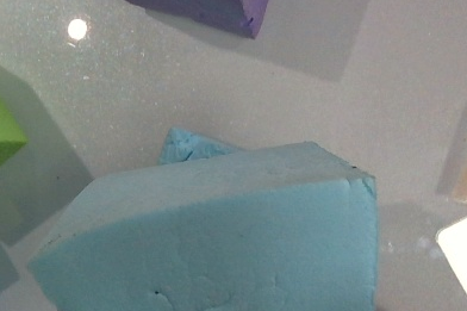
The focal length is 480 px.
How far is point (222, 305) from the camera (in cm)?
7.9
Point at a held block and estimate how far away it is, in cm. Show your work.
Location: (231, 290)
Edge pixels: (30, 265), (373, 310)
Apparent span = √((373 - 30)² + (310 - 265)²) = 346 px
Actual span ≈ 5.8 cm
Depth = focal length · actual span / apparent span = 480 · 5.8 / 346 = 8.0 cm
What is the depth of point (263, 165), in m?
0.092
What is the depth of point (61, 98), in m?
0.231
